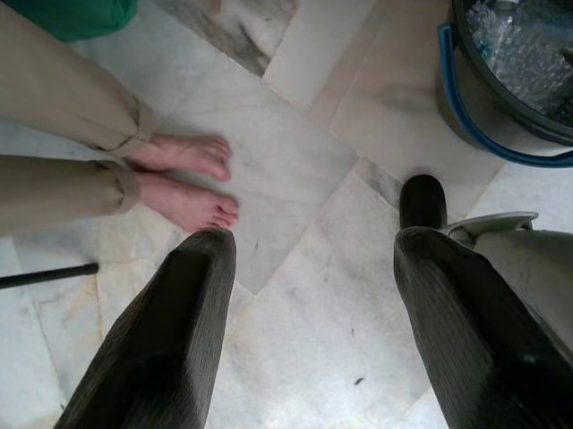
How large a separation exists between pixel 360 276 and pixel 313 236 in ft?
0.34

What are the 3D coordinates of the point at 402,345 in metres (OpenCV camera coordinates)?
(0.192, 0.227, 0.605)

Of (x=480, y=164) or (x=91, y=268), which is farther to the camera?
(x=91, y=268)

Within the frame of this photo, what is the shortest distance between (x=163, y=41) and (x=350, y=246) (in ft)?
1.70

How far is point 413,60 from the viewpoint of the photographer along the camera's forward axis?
58.5 cm

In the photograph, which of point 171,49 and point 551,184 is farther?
point 171,49

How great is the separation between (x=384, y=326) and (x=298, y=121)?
38.2 cm

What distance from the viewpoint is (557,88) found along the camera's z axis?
407 mm

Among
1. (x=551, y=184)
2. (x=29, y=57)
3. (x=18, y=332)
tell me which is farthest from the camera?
(x=18, y=332)

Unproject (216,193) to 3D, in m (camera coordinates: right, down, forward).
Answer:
(-0.127, -0.031, 0.639)

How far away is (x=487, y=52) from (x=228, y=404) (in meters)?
0.70

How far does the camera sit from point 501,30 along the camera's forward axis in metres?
0.42

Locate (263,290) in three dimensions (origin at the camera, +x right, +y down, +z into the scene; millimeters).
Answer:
(-44, 143, 654)

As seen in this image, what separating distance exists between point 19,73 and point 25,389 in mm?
805

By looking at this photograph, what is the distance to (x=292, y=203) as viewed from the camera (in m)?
0.64

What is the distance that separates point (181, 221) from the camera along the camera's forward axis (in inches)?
24.98

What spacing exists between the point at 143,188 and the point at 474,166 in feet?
1.79

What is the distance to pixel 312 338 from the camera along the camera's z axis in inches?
25.06

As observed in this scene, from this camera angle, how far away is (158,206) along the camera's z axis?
24.65 inches

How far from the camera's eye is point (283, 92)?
0.63 metres

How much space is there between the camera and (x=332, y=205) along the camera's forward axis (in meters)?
0.62

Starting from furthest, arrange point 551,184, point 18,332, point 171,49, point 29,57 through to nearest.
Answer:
1. point 18,332
2. point 171,49
3. point 551,184
4. point 29,57

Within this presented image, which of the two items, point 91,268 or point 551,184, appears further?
point 91,268
